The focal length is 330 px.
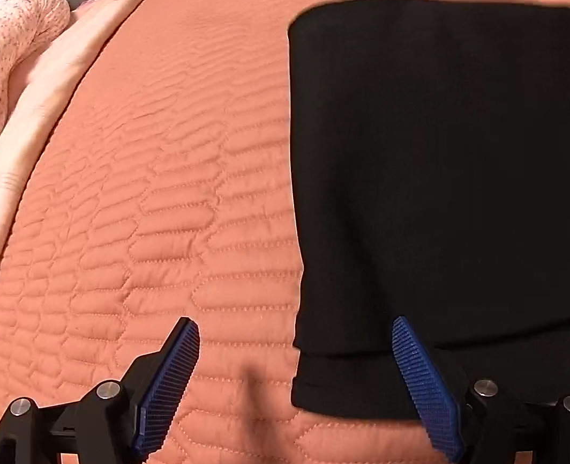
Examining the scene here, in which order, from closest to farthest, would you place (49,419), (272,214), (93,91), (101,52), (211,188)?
(49,419)
(272,214)
(211,188)
(93,91)
(101,52)

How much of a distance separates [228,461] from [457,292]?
0.14m

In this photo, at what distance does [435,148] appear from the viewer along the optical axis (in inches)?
6.30

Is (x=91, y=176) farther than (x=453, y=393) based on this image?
Yes

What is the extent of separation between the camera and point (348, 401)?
13.0 cm

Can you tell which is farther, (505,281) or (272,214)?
(272,214)

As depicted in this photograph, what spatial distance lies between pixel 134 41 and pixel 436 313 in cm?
61.1

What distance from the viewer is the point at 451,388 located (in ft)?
0.24

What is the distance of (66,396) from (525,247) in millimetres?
314

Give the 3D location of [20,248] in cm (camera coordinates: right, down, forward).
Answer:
(-33.4, 1.8, 31.7)

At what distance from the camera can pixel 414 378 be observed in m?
0.09

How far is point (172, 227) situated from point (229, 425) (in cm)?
13.2

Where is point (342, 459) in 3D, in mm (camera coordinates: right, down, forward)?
(25, 101, 121)

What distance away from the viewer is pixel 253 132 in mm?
227

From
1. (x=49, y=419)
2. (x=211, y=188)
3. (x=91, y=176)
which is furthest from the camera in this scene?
(x=91, y=176)

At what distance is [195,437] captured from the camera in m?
0.15

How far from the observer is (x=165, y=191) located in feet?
0.77

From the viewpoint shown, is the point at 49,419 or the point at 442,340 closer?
the point at 49,419

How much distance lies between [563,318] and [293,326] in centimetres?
13.1

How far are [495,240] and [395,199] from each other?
0.06 metres

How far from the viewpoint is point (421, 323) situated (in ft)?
0.43

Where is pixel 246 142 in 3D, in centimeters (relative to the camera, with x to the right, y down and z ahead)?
(-2.7, -6.2, 22.5)

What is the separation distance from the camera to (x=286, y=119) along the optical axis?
222 mm
